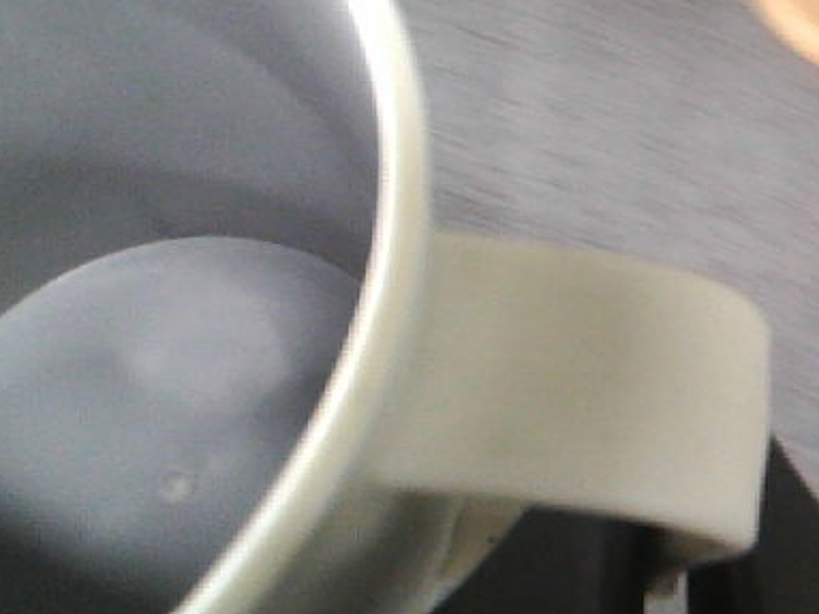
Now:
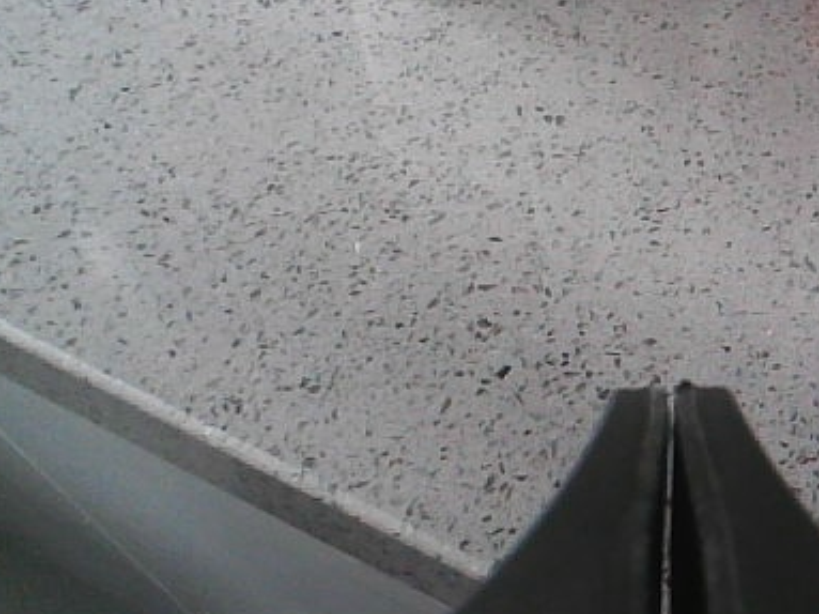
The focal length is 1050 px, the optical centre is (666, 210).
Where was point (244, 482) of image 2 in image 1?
out of view
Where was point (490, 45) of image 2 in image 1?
out of view
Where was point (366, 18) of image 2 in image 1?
out of view
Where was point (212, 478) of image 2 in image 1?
out of view
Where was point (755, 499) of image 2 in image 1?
on the gripper
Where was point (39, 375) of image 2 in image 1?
out of view
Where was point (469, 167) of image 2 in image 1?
out of view
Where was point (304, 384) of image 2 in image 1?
out of view
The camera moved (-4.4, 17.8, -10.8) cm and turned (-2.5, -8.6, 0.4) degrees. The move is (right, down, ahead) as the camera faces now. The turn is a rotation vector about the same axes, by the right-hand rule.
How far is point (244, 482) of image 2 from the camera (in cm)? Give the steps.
Match in image 1: out of view, so can't triangulate
Depth by eye ≈ 22.8 cm
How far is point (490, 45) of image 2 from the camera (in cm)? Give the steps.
Match in image 1: out of view, so can't triangulate
Depth by eye ≈ 30.7 cm
